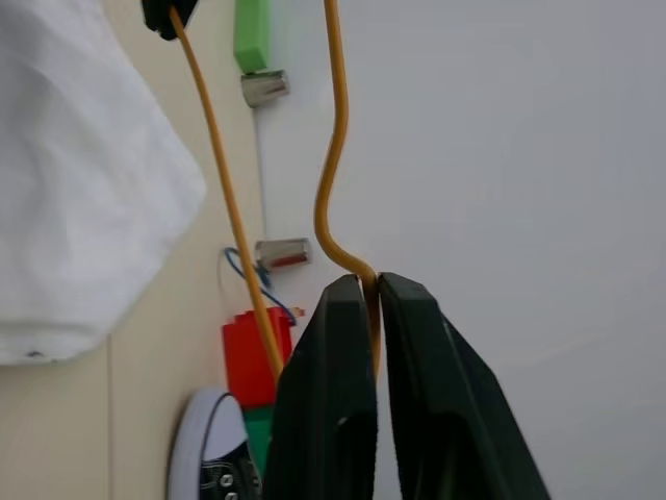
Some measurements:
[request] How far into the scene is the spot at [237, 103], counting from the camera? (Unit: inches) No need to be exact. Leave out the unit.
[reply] 27
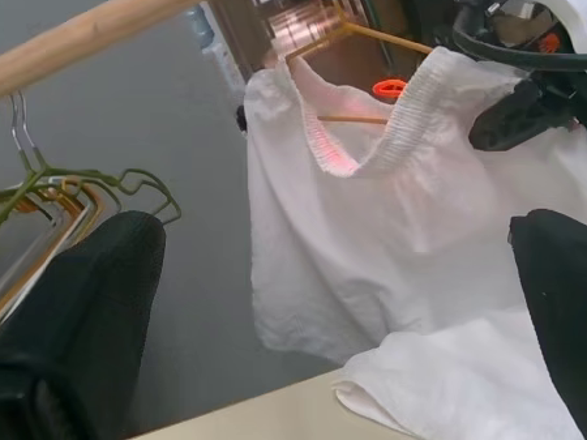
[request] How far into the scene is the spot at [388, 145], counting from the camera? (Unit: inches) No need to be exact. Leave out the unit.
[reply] 13
